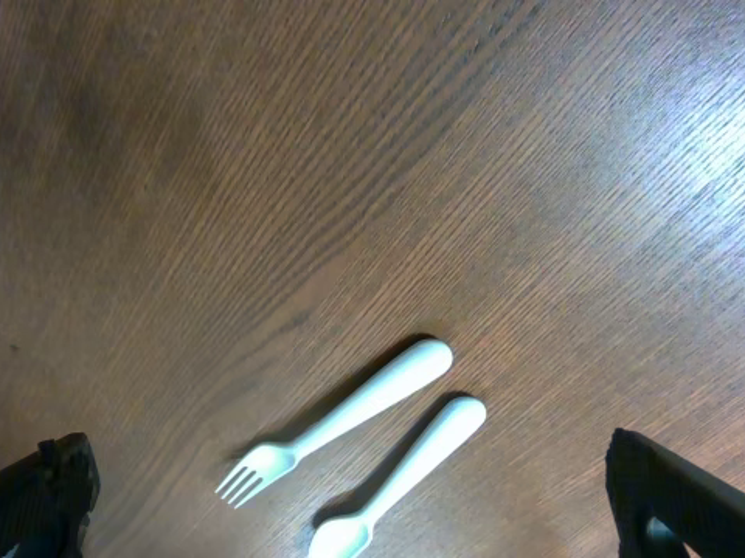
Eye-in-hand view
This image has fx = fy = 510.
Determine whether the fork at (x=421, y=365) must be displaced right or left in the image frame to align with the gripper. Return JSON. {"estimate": "left"}
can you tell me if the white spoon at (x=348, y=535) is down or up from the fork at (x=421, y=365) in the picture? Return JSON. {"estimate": "down"}
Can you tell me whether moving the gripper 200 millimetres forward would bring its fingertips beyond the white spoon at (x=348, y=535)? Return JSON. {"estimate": true}
